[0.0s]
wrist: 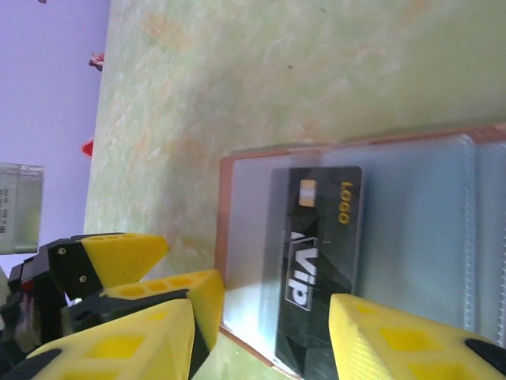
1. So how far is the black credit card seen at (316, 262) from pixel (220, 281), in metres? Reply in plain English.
Best guess: 0.072 m.
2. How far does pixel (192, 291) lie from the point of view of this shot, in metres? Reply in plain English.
Approximately 0.144 m.
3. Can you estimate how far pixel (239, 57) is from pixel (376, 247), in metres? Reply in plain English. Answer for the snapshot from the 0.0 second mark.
It's about 0.153 m.
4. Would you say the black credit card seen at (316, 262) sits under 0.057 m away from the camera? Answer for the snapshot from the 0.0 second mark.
No
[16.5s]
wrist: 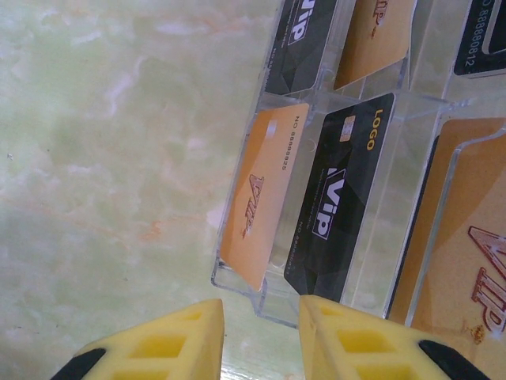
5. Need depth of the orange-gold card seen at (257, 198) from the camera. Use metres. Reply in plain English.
I'd say 0.154 m.
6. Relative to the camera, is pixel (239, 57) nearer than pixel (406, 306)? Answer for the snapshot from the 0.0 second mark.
No
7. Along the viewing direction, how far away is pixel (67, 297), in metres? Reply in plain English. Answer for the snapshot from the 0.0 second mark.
The depth is 0.224 m.
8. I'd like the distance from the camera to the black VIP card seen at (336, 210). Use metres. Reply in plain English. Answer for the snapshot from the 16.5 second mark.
I'd say 0.124 m.
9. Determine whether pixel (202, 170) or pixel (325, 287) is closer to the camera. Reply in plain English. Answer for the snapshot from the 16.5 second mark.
Pixel (325, 287) is the nearer one.
